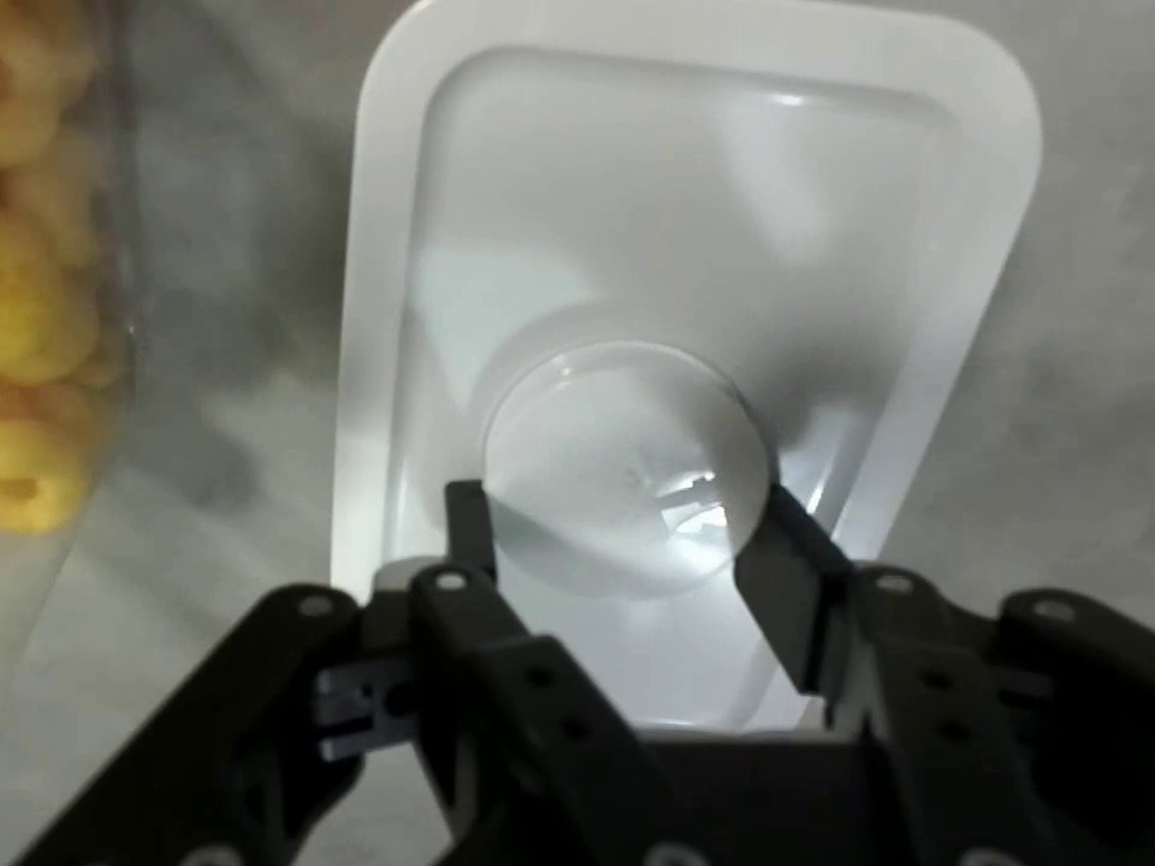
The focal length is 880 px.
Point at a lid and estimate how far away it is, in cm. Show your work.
Pixel: (688, 202)
Edges: (343, 337), (953, 380)
Span in the image = √((953 - 343)² + (380 - 337)²) = 612 px
Physical span ≈ 10.5 cm
Depth = focal length · physical span / span in the image = 880 · 10.5 / 612 = 15.1 cm
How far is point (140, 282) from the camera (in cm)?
23.5
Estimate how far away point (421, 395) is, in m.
0.160
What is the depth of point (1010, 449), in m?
0.268
